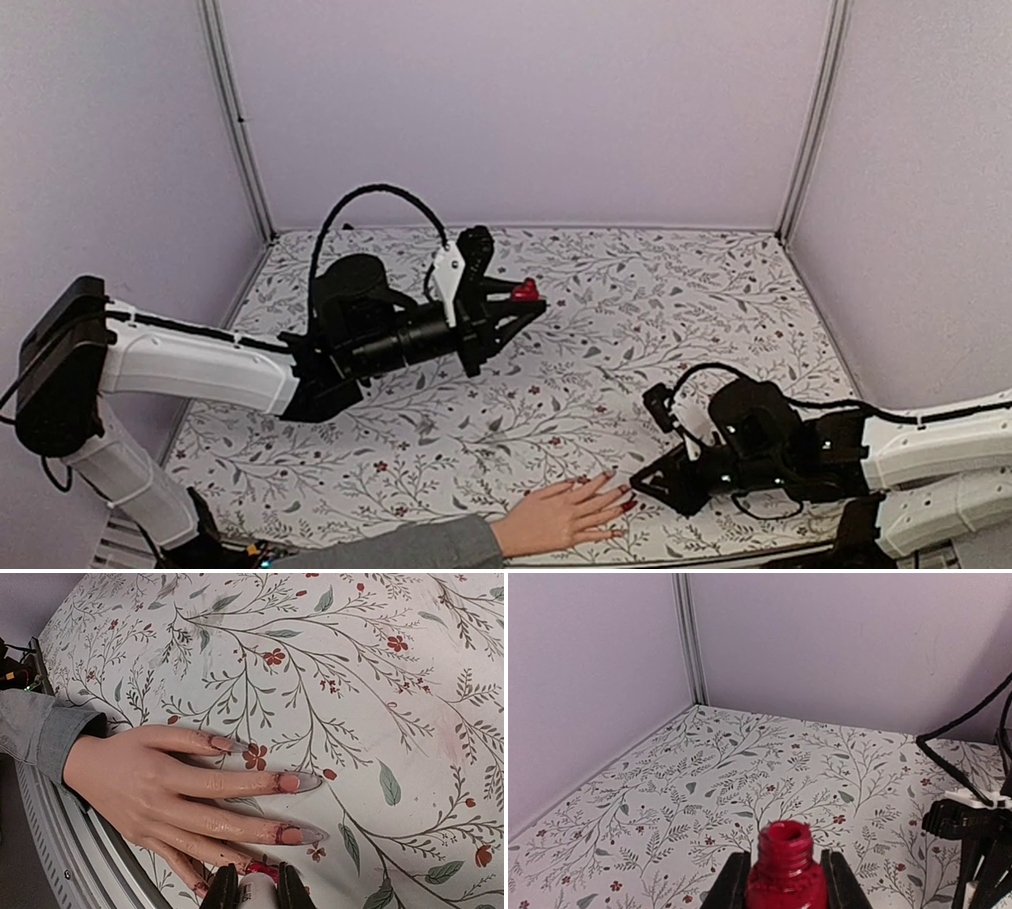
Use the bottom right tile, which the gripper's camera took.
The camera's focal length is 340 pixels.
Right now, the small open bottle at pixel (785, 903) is 3.2 cm from the gripper tips.
